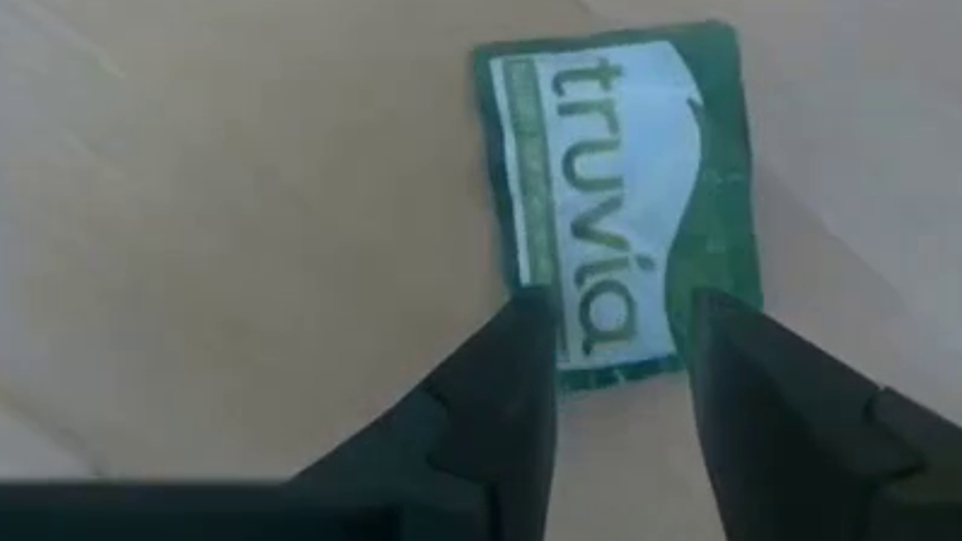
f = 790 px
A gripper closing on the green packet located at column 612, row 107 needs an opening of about 3.5 centimeters.
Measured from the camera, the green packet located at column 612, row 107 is 10.7 centimeters away.
